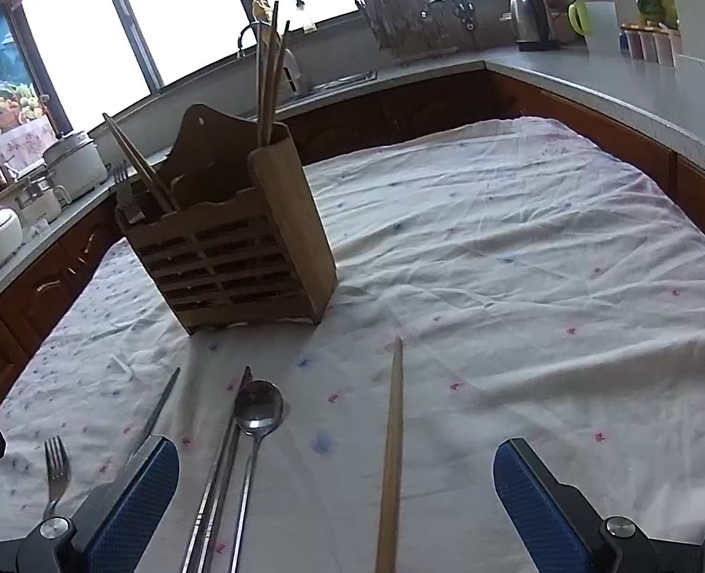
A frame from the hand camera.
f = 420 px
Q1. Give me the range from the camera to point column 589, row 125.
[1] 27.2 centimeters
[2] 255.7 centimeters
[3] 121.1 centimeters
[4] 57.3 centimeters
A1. [4]

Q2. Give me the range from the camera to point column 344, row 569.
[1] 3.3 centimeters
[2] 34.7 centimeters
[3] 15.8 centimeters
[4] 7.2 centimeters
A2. [3]

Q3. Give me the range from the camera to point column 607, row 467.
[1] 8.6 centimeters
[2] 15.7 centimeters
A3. [2]

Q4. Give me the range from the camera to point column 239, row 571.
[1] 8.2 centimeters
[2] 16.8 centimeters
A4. [2]

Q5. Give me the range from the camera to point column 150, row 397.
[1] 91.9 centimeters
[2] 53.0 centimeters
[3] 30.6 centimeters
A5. [3]

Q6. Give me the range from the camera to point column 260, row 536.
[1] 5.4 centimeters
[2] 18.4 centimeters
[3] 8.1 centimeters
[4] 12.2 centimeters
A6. [2]

